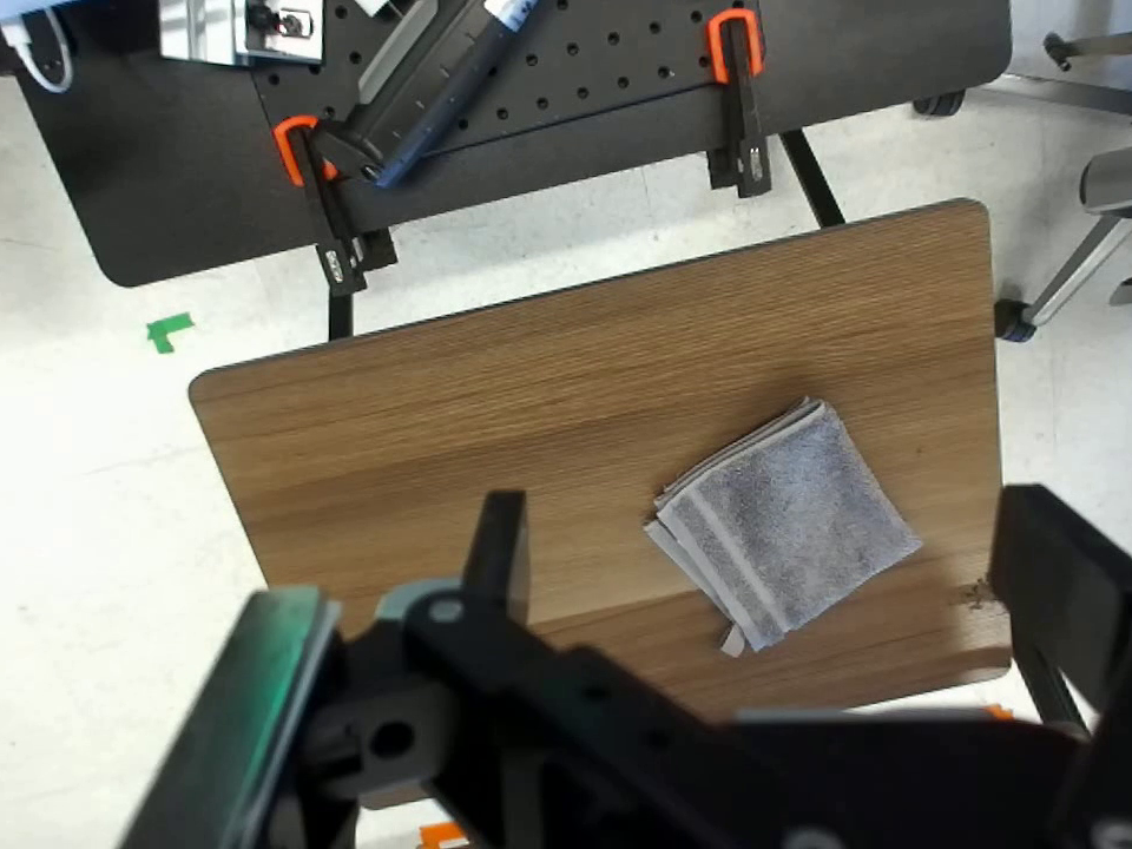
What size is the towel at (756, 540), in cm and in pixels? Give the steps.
True span ≈ 17.6 cm
Endpoints: (694, 582), (866, 468)
Span in the image = sqrt((866 - 694)^2 + (582 - 468)^2) = 206 px
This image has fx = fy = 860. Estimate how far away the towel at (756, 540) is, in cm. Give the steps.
Depth = focal length * true span / span in the image = 860 * 17.6 / 206 = 73.5 cm
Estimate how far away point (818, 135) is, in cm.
132.4
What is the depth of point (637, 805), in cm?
7.7
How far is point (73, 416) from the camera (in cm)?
143.3
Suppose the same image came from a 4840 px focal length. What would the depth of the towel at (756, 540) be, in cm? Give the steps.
Depth = focal length * true span / span in the image = 4840 * 17.6 / 206 = 413.5 cm
